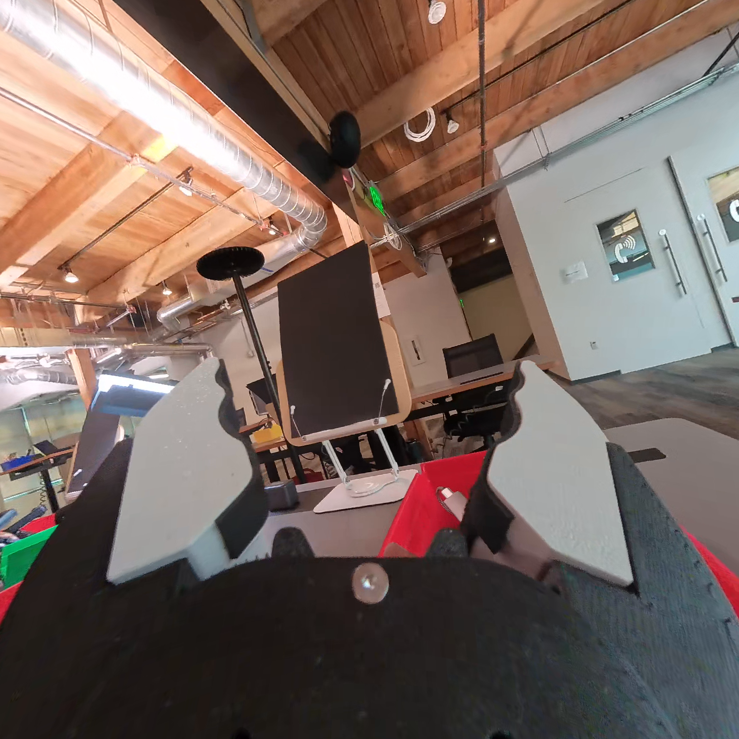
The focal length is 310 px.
**Question:** what's the real distance pixel 619,6 to pixel 581,398
Use a full sentence.
**Answer:** The distance from pixel 619,6 to pixel 581,398 is 3.65m.

**Question:** Work out how far pixel 598,401 is from pixel 635,214. Use a full sentence.
**Answer:** Pixel 598,401 and pixel 635,214 sit about 2.51m from each other.

**Question:** Is pixel 598,401 less than 6m away from where the picture was taken? Yes or no?
**Answer:** Yes

**Question:** Report the point-to-point distance between pixel 111,492 and pixel 525,201. Use a full sentence.
**Answer:** From pixel 111,492 to pixel 525,201 it is 5.24m.

**Question:** distance from camera to pixel 723,81? Use a full sentence.
**Answer:** Pixel 723,81 appears at a camera distance of 3.45m.

**Question:** Estimate the camera's range to pixel 581,398. Use a full sentence.
**Answer:** The camera is separated from pixel 581,398 by 3.50m.

